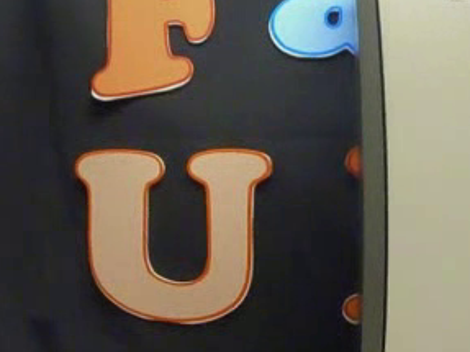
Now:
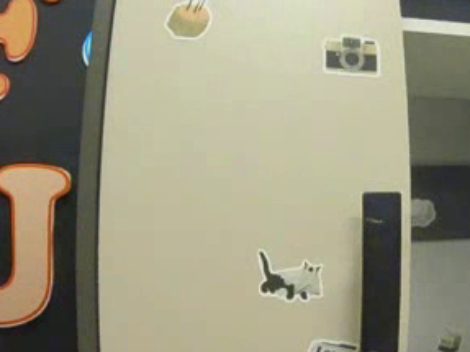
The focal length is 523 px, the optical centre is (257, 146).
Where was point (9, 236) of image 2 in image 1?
[203, 226]
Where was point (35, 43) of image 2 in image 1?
[215, 24]
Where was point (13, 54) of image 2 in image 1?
[194, 36]
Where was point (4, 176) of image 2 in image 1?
[196, 163]
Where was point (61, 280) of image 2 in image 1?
[260, 271]
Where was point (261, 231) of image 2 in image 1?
out of view
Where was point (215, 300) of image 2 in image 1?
out of view
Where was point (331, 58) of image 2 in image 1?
out of view
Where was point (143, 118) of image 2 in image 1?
[429, 81]
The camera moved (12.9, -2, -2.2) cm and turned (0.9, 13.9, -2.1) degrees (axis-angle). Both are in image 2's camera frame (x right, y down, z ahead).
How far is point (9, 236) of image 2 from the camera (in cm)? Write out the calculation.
In image 1: (203, 226)
Lens distortion: too large to triangulate
Estimated depth ≈ 81.0 cm
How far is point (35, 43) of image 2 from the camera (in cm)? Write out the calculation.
In image 1: (215, 24)
Lens distortion: too large to triangulate
Estimated depth ≈ 87.2 cm
